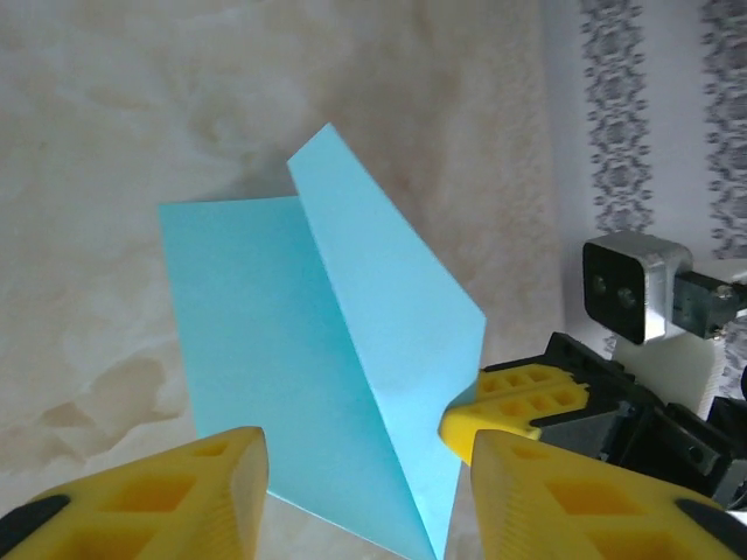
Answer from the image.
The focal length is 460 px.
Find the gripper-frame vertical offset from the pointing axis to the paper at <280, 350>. 42mm down
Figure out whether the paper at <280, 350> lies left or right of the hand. left
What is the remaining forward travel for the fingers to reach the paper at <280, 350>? 98mm
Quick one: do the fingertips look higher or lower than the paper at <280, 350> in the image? lower
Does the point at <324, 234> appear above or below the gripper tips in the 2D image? above
